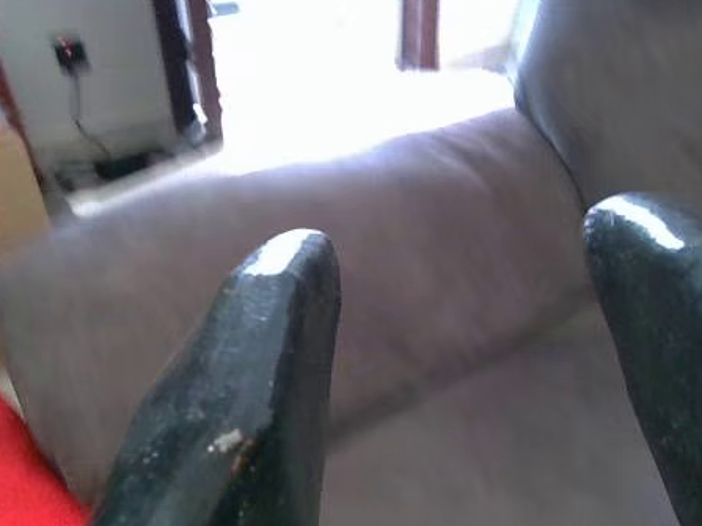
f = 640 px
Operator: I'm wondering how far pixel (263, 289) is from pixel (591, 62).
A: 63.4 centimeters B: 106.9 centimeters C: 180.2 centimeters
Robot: A
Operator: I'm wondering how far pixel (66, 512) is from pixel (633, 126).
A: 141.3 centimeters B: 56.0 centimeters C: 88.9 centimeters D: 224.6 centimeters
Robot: B
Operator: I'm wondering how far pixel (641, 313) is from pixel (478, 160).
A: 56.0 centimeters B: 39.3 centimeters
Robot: A
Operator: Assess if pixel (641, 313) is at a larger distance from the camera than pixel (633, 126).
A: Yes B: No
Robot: B
